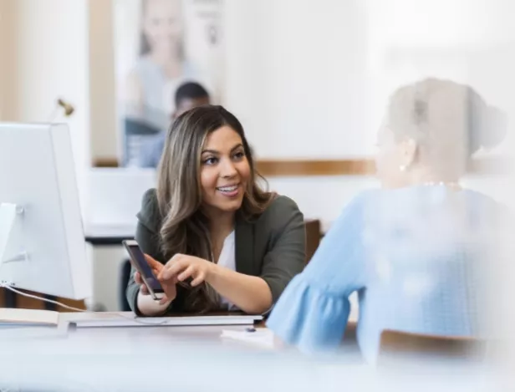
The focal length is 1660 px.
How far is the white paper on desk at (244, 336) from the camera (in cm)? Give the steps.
Opposite edges: (222, 330), (274, 340)
Physical size ≈ 9.7 cm
Apparent size = sqrt((274 - 222)^2 + (340 - 330)^2) = 53 px
Depth = focal length * physical size / apparent size = 1660 * 9.7 / 53 = 303.8 cm
